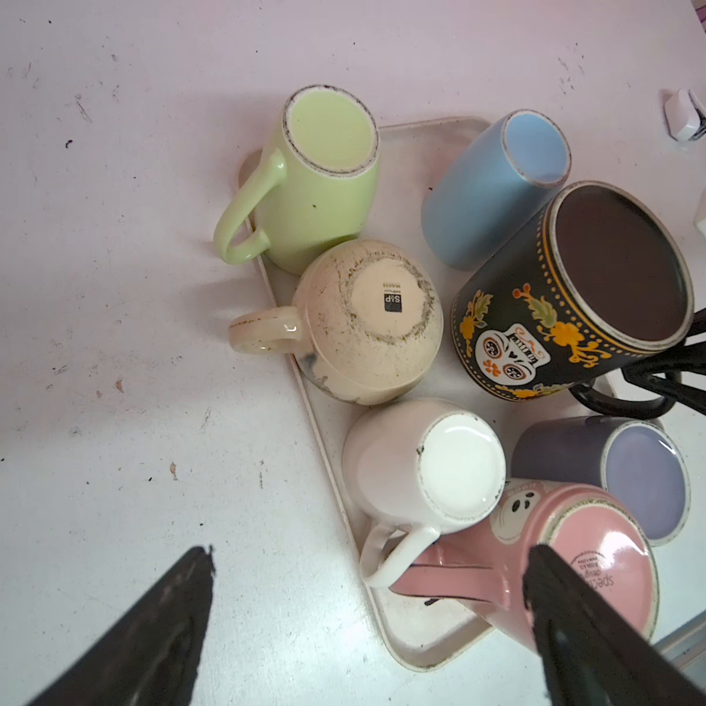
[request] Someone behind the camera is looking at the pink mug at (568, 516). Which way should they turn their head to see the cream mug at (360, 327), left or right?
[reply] left
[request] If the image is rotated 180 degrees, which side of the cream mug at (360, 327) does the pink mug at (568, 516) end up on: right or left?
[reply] left
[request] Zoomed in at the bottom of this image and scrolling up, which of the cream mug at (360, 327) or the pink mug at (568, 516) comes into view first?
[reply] the pink mug
